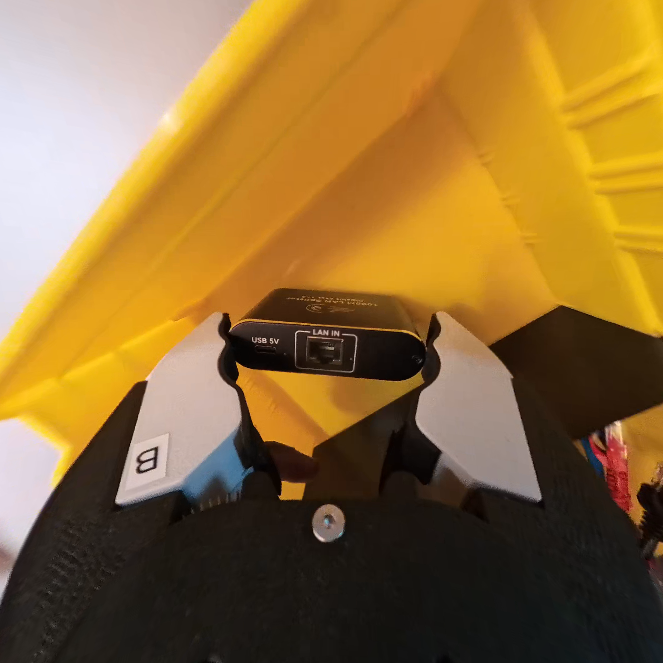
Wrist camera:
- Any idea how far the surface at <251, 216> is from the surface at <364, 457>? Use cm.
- They're about 14.5 cm apart.
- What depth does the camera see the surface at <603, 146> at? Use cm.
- 8.2 cm from the camera.
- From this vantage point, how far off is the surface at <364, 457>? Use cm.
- Somewhere near 16.9 cm.
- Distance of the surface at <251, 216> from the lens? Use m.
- Roughly 0.114 m.
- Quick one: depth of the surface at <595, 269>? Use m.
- Depth: 0.116 m.
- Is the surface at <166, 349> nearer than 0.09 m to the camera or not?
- No.
